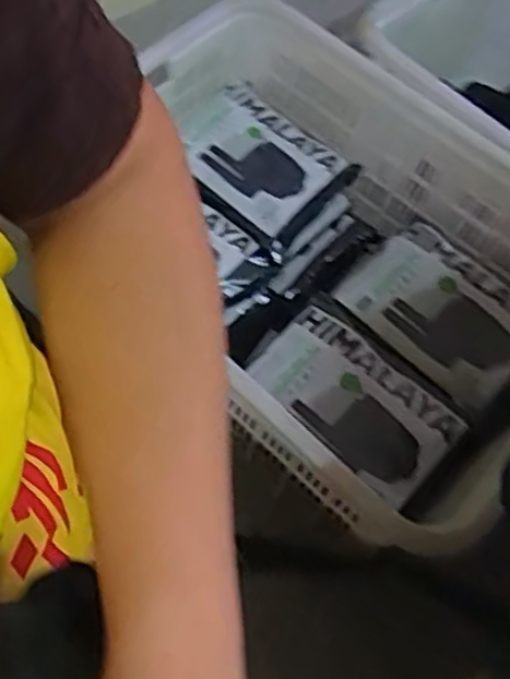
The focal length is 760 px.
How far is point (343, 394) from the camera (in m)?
1.087
